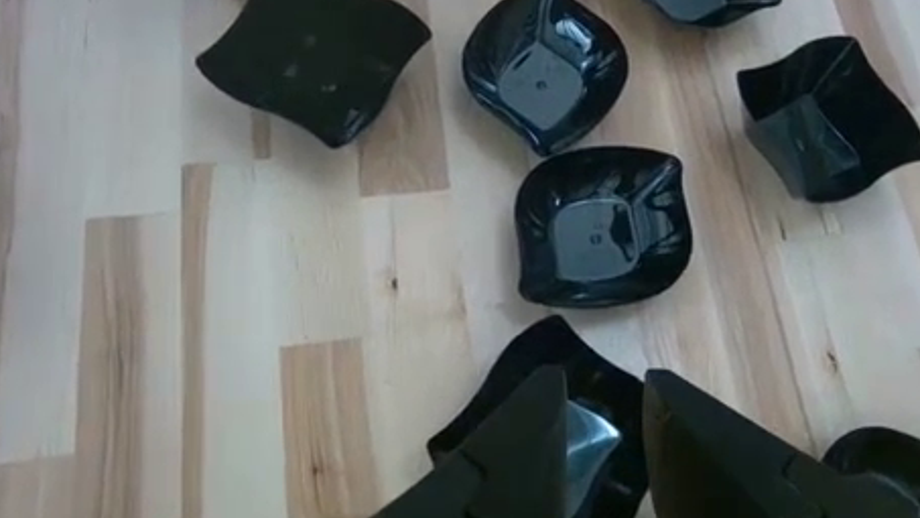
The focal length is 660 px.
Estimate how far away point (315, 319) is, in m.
0.315
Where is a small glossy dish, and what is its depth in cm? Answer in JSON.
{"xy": [545, 57], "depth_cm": 34.7}
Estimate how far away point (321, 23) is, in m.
0.325
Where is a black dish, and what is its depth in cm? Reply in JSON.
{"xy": [833, 128], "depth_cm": 36.6}
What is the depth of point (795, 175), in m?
0.354
